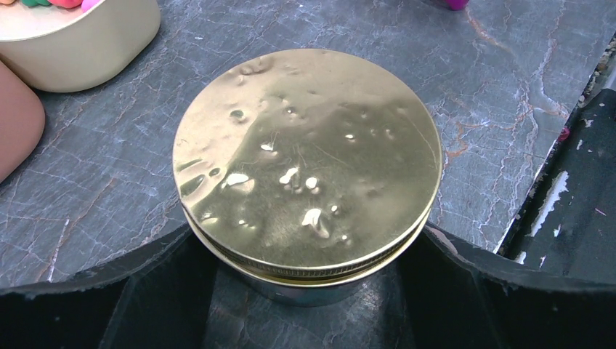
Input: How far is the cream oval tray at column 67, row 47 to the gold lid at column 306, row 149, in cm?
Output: 15.8 centimeters
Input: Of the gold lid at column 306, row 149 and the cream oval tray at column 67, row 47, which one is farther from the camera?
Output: the cream oval tray
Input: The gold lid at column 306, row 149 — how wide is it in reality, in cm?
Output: 7.7 centimeters
